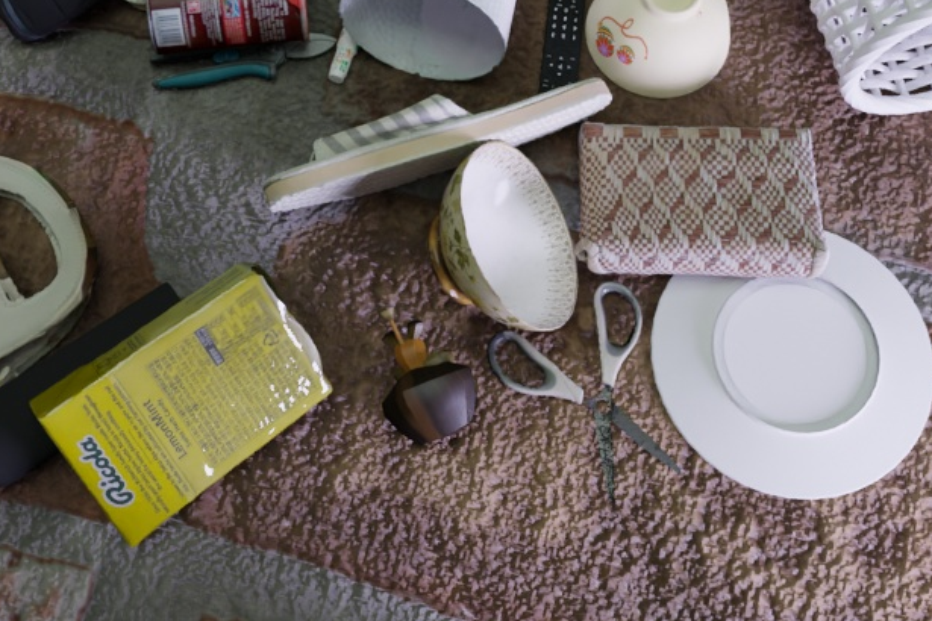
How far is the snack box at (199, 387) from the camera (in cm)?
96.3
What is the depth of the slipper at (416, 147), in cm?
104.5
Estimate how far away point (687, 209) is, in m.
1.031
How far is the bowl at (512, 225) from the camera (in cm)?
101.3
